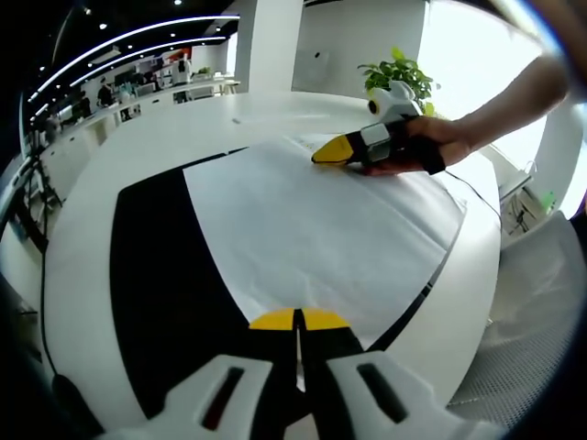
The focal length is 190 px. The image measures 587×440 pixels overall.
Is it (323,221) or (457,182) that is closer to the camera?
(323,221)

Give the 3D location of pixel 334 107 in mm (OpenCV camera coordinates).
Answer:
(152, -458, 686)

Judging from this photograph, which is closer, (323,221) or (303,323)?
(303,323)

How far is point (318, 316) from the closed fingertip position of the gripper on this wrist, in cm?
2.2

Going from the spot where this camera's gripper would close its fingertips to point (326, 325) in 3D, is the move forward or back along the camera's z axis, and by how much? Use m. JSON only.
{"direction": "back", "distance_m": 0.028}

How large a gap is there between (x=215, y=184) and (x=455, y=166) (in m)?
0.64

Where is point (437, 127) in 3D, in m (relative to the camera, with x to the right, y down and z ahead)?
(0.193, -0.126, 0.191)

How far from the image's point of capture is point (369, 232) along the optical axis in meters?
0.18

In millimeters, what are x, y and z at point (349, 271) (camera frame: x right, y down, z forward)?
(42, 41, 147)

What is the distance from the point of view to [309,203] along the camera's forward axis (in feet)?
0.66

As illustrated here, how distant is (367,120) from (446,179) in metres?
0.38

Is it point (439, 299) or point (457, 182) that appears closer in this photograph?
point (439, 299)

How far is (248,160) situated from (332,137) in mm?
181

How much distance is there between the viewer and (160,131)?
0.38 metres

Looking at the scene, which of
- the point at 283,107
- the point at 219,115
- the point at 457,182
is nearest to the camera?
the point at 457,182

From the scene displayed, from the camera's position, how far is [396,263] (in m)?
0.15

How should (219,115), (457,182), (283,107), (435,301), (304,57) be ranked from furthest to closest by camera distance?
(304,57), (283,107), (219,115), (457,182), (435,301)

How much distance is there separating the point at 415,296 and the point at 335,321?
90mm

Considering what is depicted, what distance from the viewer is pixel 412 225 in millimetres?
188

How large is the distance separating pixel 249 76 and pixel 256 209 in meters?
2.81

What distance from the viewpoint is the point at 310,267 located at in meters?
0.15

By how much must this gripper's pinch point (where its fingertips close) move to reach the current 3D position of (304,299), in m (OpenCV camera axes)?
(0.001, -0.003, 0.013)

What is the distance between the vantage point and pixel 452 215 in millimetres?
211

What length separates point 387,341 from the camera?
108mm

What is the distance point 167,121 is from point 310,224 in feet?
1.93

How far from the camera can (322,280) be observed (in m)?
0.14

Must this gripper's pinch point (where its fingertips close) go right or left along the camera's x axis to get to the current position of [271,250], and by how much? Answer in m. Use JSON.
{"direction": "left", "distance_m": 0.024}
